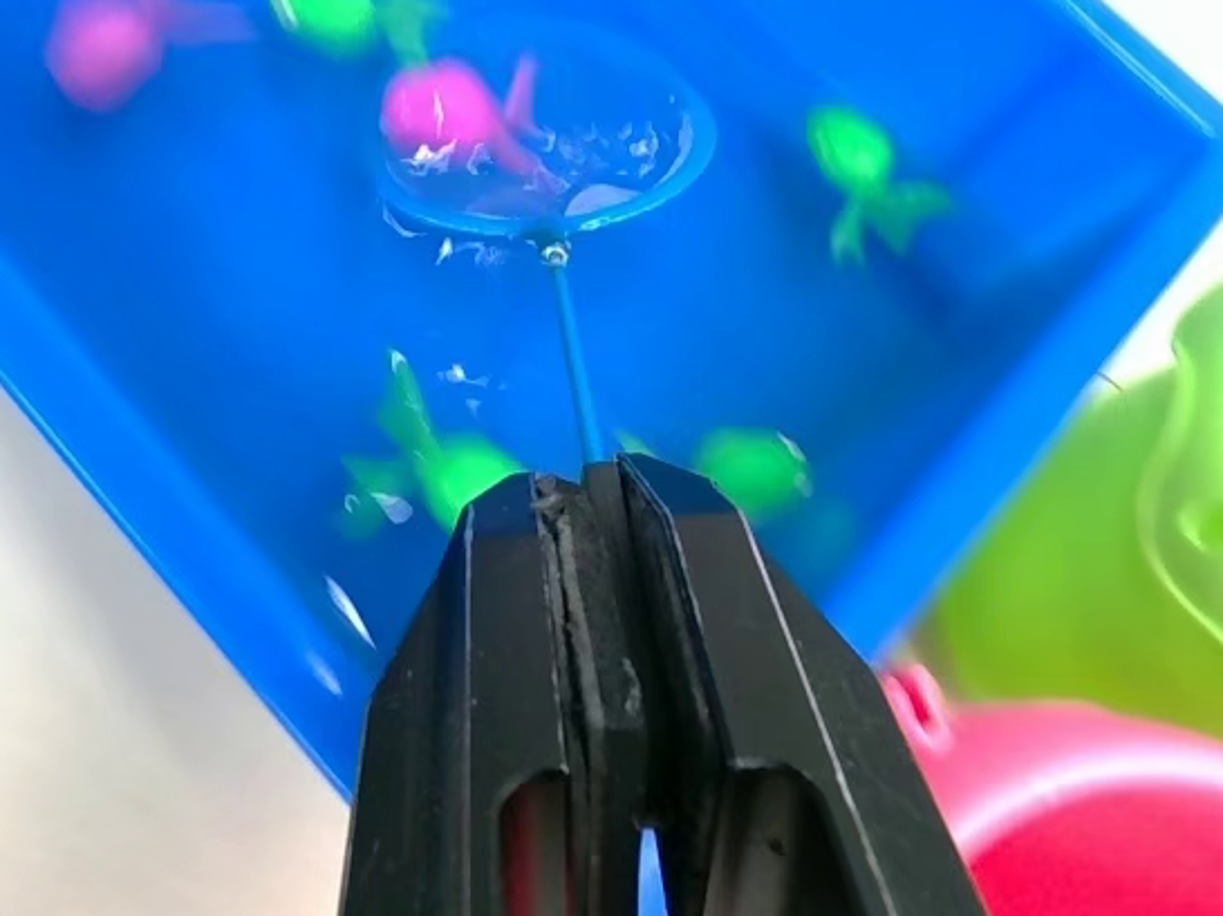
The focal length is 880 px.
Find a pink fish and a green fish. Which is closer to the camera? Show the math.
Pink fish: at (108, 36), depth ≈ 17.4 cm
Green fish: at (856, 153), depth ≈ 21.1 cm
Compare the depths: 17.4 < 21.1
Closer: pink fish
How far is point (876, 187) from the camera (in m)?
0.211
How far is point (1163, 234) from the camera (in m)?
0.155
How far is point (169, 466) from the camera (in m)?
0.101
